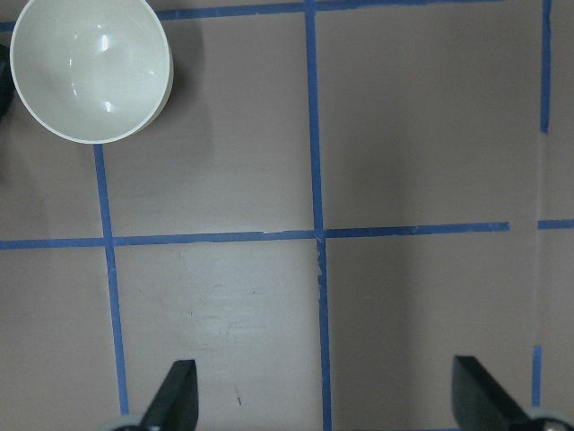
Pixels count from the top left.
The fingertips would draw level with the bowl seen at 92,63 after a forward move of 31.2 cm.
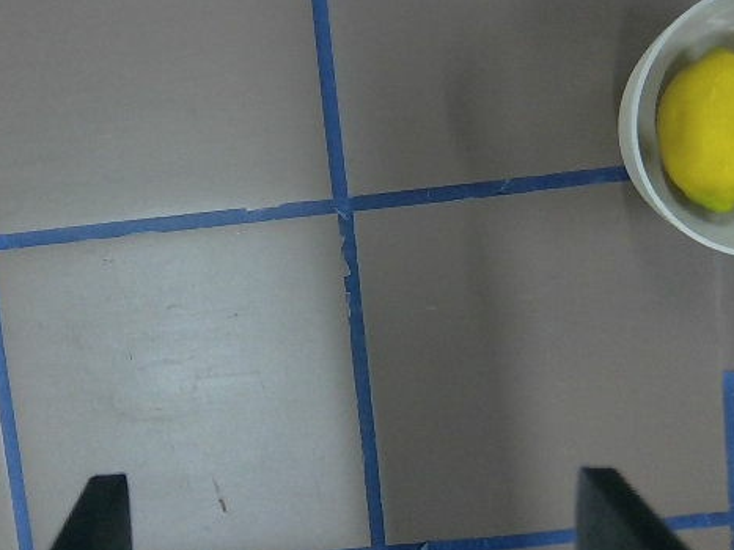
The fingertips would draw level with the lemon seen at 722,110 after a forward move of 26.0 cm.
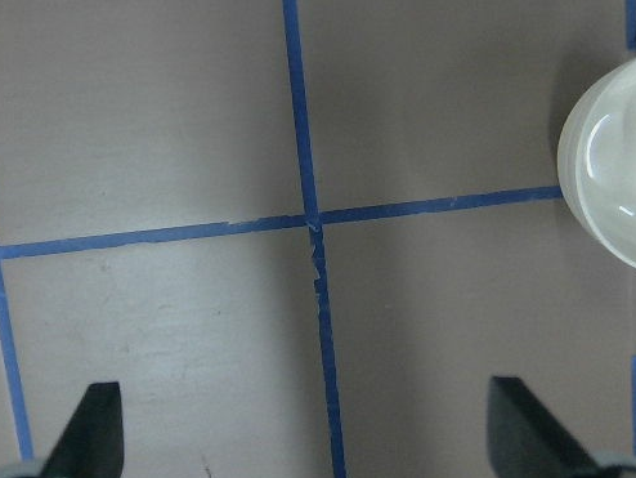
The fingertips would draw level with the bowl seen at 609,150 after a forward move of 29.0 cm.
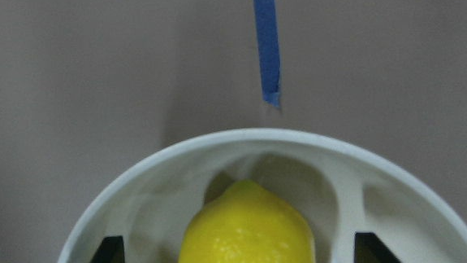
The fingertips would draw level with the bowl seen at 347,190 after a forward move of 2.8 cm.
